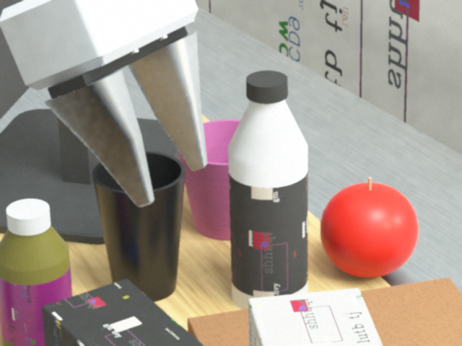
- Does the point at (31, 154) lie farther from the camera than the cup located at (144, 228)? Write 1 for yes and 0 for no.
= 1
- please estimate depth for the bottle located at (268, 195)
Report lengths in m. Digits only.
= 1.26
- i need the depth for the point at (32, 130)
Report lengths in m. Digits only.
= 1.58
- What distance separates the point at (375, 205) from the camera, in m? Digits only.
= 1.32
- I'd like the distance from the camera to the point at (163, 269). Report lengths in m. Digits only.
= 1.31
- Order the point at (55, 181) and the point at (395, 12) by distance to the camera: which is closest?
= point at (55, 181)
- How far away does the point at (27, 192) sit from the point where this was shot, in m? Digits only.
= 1.47
